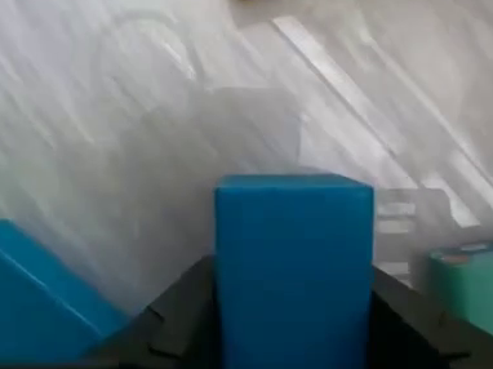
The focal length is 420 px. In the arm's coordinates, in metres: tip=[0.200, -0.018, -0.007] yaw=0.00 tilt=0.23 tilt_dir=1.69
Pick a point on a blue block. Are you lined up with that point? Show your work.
Blue block: pixel (294, 293)
Going straight down, the gripper lands at: (281, 274)
Offset right in the picture ≈ 0.001 m
Offset up in the picture ≈ 0.005 m (as if seen from straight overhead; perspective puts the point's pixel below the landing spot)
Picture right, in the arm's axes = (cos(yaw), sin(yaw)) = (cos(0.00), sin(0.00)) = (1.000, 0.000)
Picture up, in the arm's axes = (-sin(yaw), cos(yaw)) = (0.000, 1.000)
Move = offset right · picture right + offset up · picture up = 0.001 · (1.000, 0.000) + 0.005 · (0.000, 1.000) = (0.001, 0.005) m
New position = tip + move = (0.200, -0.018) + (0.001, 0.005) = (0.201, -0.013) m
Length of the move = √(0.001² + 0.005²) = 0.005 m
Lined up (within 0.02 m)? 0.005 < 0.02, so yes
